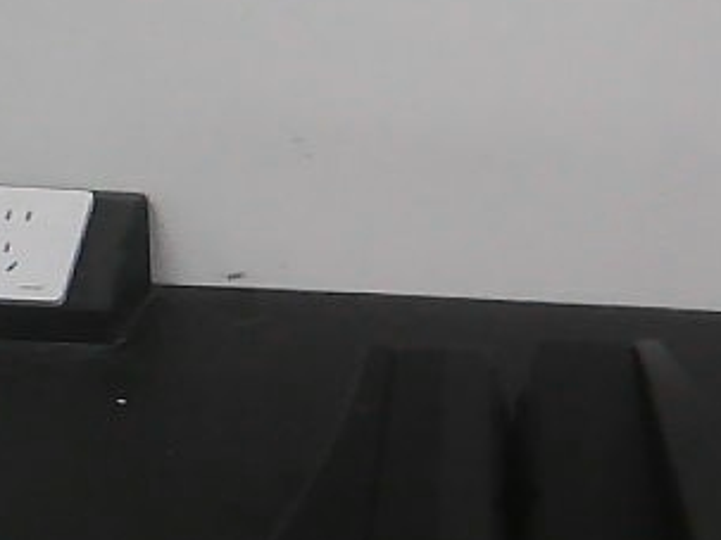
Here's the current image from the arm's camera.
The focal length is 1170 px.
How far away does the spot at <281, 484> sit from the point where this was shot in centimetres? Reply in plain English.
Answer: Somewhere near 65.7 cm.
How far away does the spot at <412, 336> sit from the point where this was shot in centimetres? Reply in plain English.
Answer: Somewhere near 80.9 cm.
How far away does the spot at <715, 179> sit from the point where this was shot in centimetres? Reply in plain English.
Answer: Somewhere near 81.2 cm.
